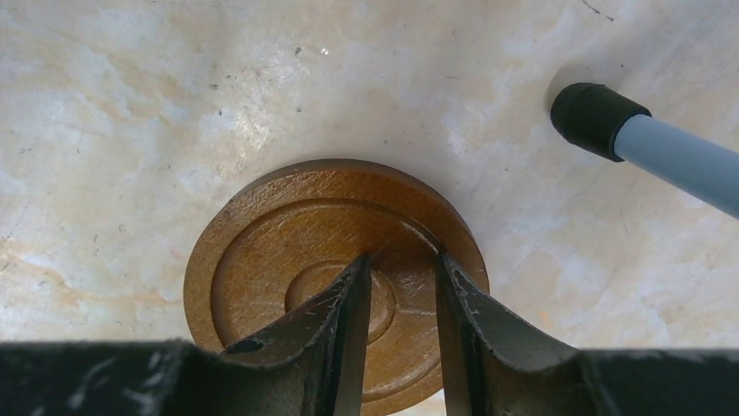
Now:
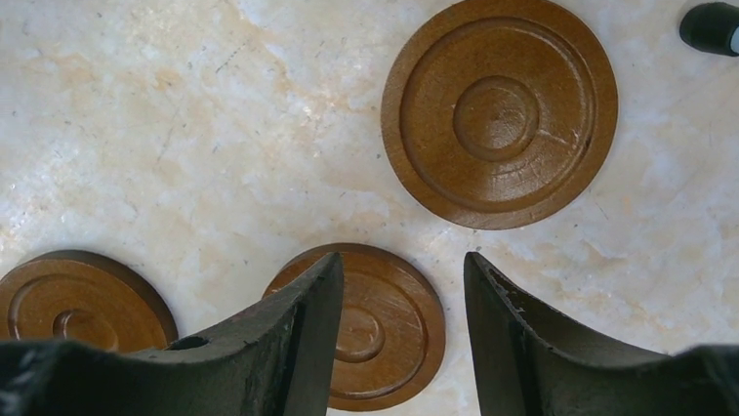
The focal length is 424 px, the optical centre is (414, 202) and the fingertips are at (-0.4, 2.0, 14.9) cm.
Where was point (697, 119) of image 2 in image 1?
[604, 210]
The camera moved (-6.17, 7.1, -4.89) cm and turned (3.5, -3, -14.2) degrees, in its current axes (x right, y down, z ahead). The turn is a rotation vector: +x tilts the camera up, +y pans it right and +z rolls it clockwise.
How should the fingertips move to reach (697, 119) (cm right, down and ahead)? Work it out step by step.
In image 1: (604, 210)
Lens distortion: small
Without the rotation = (604, 210) rotated by (-3.5, 3, 14.2) degrees = (621, 287)
Disparity in y = 287 − 119 = 168 px
Pixels from centre = 287 − 202 = 85 px
Depth = (focal length × move down − pixels from centre × move ahead) ÷ disparity = (424 × 7.1 − 85 × (-4.89)) ÷ 168 = (3010.4 − (-415.65)) ÷ 168 = 3426.05 ÷ 168 = 20.4 cm
Right of the camera ≈ 13.8 cm
Down from the camera ≈ -4.1 cm
From the fingertips = (right, down, depth) − fingertips = (13.8, -4.1, 20.4) − (-0.4, 2.0, 14.9) = (14.2, -6.1, 5.5) cm
Would closing now pinch that exact spot? no
